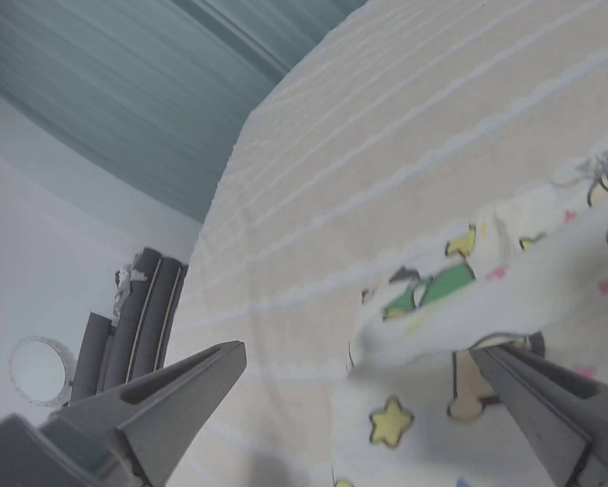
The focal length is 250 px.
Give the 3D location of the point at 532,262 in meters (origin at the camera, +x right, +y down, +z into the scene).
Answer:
(0.082, 0.009, 0.067)

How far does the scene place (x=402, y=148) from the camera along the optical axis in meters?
0.218

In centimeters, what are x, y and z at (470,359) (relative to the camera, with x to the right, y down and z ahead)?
(6.3, 4.7, 7.9)

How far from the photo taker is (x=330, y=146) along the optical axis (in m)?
0.341

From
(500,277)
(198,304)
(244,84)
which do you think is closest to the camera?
(500,277)

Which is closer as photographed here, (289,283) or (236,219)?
(289,283)

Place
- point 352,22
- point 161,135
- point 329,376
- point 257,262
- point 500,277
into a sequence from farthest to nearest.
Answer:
point 161,135 → point 352,22 → point 257,262 → point 329,376 → point 500,277

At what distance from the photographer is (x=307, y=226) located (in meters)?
0.297

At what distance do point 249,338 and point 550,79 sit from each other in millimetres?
400

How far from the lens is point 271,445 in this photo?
198 millimetres

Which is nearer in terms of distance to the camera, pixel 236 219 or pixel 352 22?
pixel 236 219

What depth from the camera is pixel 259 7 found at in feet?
3.033

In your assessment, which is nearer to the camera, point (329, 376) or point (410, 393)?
point (410, 393)

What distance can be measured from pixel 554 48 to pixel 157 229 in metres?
2.426

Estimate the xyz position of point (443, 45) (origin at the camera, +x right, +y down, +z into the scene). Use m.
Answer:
(0.171, -0.256, 0.228)

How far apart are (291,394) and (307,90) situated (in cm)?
65.7

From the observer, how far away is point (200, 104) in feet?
4.491

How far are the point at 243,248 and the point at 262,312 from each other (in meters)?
0.161

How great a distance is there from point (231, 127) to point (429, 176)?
5.219ft

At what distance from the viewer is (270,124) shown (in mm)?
721

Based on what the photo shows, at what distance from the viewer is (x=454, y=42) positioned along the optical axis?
0.212 metres

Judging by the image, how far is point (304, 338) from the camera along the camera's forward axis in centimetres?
22.3

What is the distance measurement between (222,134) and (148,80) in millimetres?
591
